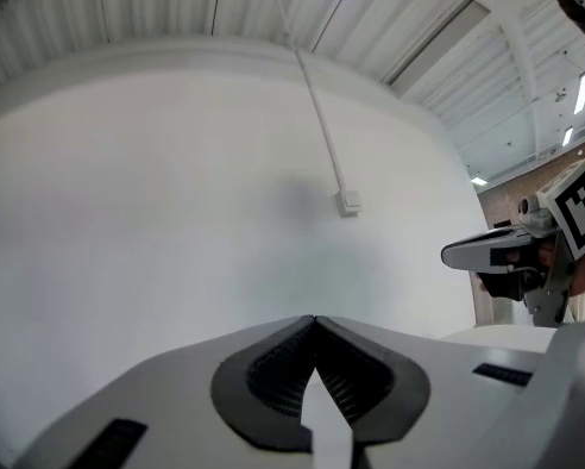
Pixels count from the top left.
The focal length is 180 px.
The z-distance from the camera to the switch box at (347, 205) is 59 centimeters.
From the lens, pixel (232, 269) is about 47 centimeters away.
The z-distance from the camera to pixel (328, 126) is 73 centimeters.
